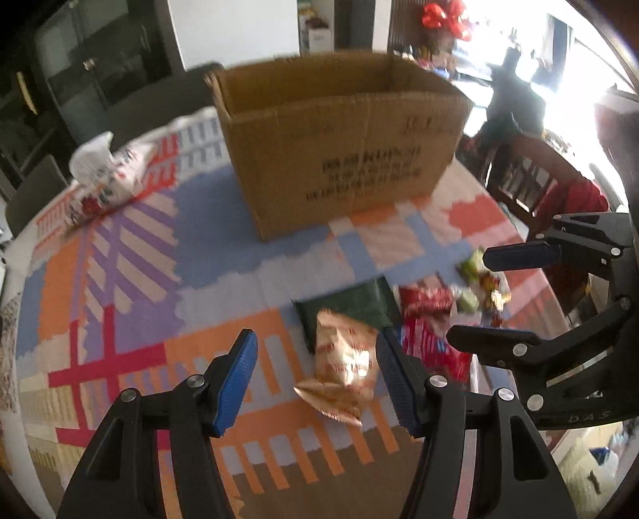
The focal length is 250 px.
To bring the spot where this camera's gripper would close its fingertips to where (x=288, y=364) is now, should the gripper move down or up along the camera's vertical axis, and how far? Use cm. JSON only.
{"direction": "down", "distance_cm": 4.4}

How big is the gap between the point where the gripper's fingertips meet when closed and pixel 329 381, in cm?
5.3

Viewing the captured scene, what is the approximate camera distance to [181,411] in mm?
57

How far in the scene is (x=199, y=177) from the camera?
0.313 meters

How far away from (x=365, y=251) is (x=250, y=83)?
8.97 inches

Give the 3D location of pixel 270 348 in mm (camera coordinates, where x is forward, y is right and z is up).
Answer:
(205, -40, -67)

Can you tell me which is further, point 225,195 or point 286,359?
point 225,195

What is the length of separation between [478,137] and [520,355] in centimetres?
57.4

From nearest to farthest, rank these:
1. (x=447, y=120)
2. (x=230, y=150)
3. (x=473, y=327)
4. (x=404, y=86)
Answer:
(x=473, y=327)
(x=230, y=150)
(x=447, y=120)
(x=404, y=86)

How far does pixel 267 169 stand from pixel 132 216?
0.266 metres

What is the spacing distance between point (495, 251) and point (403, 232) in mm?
130

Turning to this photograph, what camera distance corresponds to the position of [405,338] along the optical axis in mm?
197

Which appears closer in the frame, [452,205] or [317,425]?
[317,425]

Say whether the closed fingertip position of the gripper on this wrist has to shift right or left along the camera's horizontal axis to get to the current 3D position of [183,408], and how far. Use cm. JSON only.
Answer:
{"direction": "left", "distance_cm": 4.0}

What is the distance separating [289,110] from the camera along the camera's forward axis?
0.130 meters

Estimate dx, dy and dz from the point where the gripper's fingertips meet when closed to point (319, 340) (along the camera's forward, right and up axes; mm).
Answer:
(49, 3, -17)

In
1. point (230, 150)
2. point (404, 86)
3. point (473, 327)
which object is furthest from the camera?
point (404, 86)

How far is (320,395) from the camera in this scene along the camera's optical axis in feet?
0.522

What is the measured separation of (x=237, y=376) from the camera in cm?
8.3

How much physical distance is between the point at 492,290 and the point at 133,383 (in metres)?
0.388

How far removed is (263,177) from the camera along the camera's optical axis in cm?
17.4

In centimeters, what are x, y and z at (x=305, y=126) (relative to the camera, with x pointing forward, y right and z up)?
(14.5, -0.8, 9.8)

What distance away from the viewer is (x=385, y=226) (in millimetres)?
263

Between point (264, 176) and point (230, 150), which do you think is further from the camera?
point (264, 176)

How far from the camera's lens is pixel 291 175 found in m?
0.183

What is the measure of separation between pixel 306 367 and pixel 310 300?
0.059 m

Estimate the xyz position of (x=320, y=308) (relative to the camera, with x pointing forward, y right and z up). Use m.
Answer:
(0.212, 0.004, -0.032)
